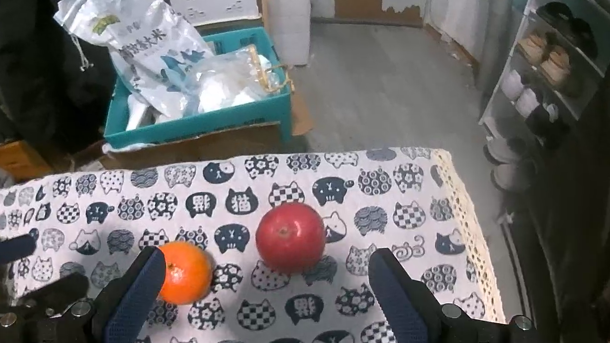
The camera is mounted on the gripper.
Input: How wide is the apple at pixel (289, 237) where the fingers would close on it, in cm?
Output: 6.9 cm
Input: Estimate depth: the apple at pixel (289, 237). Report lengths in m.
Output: 0.259 m
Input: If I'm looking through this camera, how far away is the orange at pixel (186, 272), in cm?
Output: 25.4 cm
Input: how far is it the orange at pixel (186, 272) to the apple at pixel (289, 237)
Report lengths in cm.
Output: 10.5 cm
